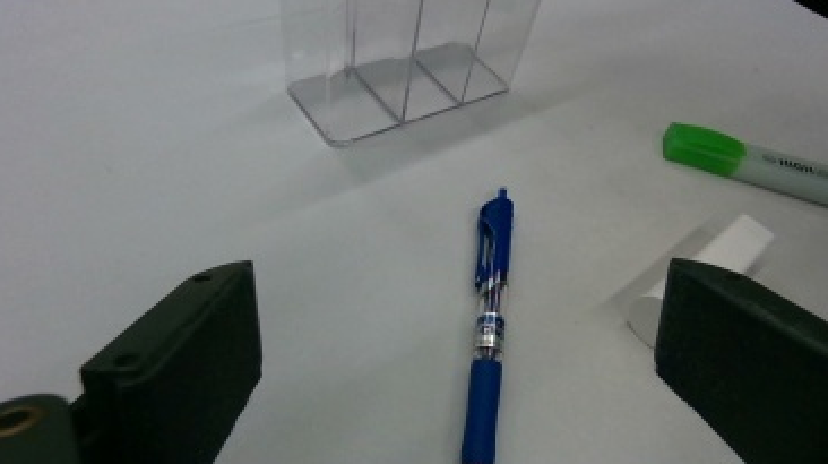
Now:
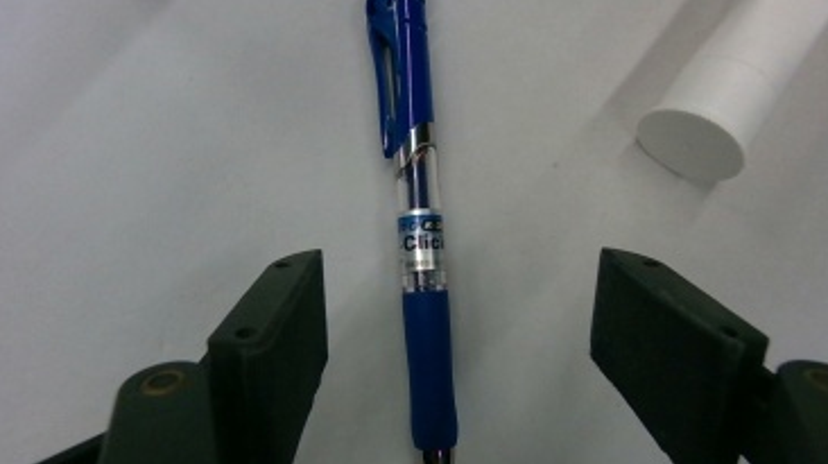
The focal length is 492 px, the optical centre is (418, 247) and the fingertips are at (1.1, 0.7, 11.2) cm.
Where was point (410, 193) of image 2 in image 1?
[489, 304]
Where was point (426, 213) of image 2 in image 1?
[497, 315]
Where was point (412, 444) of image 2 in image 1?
out of view
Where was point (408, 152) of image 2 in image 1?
[492, 282]
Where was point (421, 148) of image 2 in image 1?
[500, 283]
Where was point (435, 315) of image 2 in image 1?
[492, 376]
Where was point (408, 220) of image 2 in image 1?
[485, 317]
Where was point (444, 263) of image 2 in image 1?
[502, 348]
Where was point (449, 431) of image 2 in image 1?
[489, 454]
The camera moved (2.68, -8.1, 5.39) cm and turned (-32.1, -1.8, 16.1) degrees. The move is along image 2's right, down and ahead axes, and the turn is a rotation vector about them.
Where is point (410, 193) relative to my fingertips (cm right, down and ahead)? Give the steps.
Match in image 1: (489, 304)
Lens distortion: small
Corrected for the turn = (489, 304) rotated by (32.1, 1.8, -16.1) degrees = (486, -13)
Parallax in y = -13 − 193 = -206 px
Pixels from centre = -13 − 247 = -260 px
Depth = (focal length × move down − pixels from centre × move ahead) ÷ parallax = (492 × (-8.1) − (-260) × 5.39) ÷ (-206) = (-3985.2 − (-1401.4)) ÷ (-206) = -2583.8 ÷ (-206) = 12.5 cm
Right of the camera = (x − centre x) × depth ÷ focal length = (410 − 418) × 12.5 ÷ 492 = -0.2 cm
Down from the camera = (y − centre y) × depth ÷ focal length = (193 − 247) × 12.5 ÷ 492 = -1.4 cm
From the fingertips = (right, down, depth) − fingertips = (-0.2, -1.4, 12.5) − (1.1, 0.7, 11.2) = (-1.3, -2.1, 1.3) cm
Between the fingers? no
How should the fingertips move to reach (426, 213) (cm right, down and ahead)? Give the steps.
Match in image 1: (497, 315)
Lens distortion: small
Corrected for the turn = (497, 315) rotated by (32.1, 1.8, -16.1) degrees = (497, -2)
Parallax in y = -2 − 213 = -215 px
Pixels from centre = -2 − 247 = -249 px
Depth = (focal length × move down − pixels from centre × move ahead) ÷ parallax = (492 × (-8.1) − (-249) × 5.39) ÷ (-215) = (-3985.2 − (-1342.11)) ÷ (-215) = -2643.09 ÷ (-215) = 12.3 cm
Right of the camera = (x − centre x) × depth ÷ focal length = (426 − 418) × 12.3 ÷ 492 = 0.2 cm
Down from the camera = (y − centre y) × depth ÷ focal length = (213 − 247) × 12.3 ÷ 492 = -0.9 cm
From the fingertips = (right, down, depth) − fingertips = (0.2, -0.9, 12.3) − (1.1, 0.7, 11.2) = (-0.9, -1.6, 1.1) cm
Between the fingers? maybe
